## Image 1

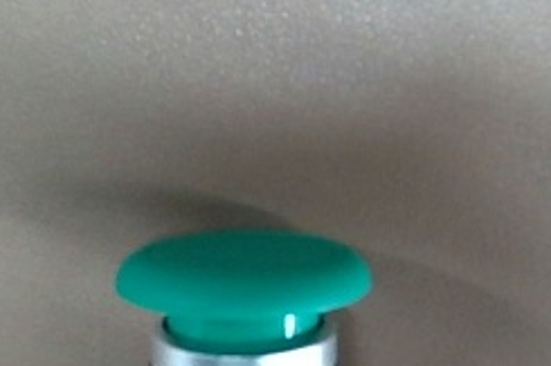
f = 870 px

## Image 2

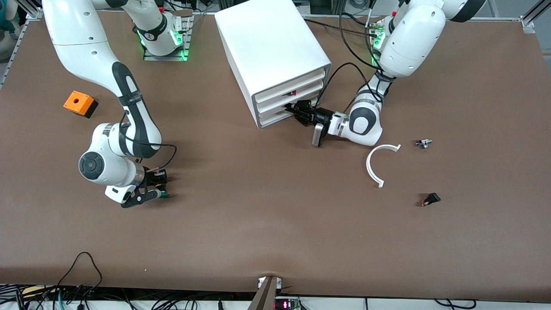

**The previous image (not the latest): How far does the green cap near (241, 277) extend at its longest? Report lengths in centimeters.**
Maybe 3.6 cm.

